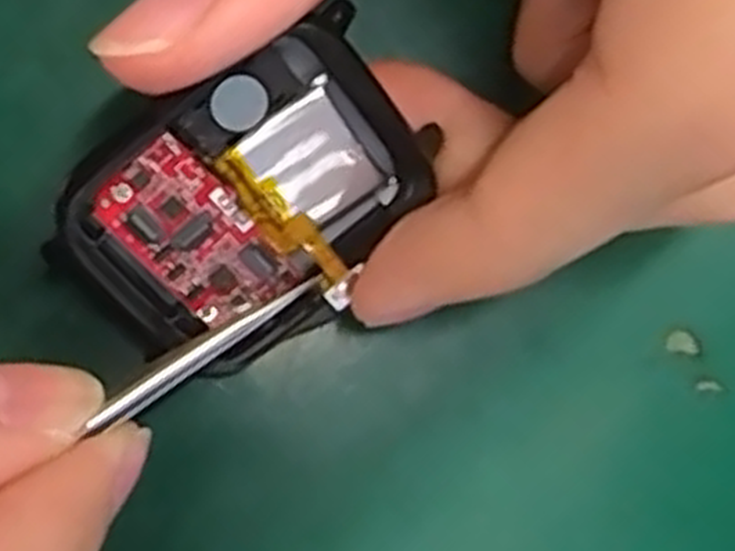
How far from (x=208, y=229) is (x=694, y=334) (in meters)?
0.072

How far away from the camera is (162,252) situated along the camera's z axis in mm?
128

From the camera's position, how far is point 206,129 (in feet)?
0.400

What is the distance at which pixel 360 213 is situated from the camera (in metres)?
0.142

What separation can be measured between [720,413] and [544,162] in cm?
6.2

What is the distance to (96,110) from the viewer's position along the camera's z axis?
0.141m

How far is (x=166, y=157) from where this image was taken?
0.123 metres

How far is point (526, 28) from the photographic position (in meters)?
0.145

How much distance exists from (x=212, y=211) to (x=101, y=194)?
0.58 inches

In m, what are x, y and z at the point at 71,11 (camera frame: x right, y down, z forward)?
(-0.044, -0.040, 0.142)

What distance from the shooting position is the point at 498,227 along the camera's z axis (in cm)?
11.7

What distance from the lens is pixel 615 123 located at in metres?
0.104

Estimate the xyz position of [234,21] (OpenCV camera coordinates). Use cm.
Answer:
(-1.5, -2.9, 11.0)

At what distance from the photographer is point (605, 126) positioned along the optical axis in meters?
0.105

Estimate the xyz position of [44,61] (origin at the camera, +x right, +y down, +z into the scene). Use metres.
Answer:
(-0.048, -0.032, 0.141)

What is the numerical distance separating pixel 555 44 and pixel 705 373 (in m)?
0.051
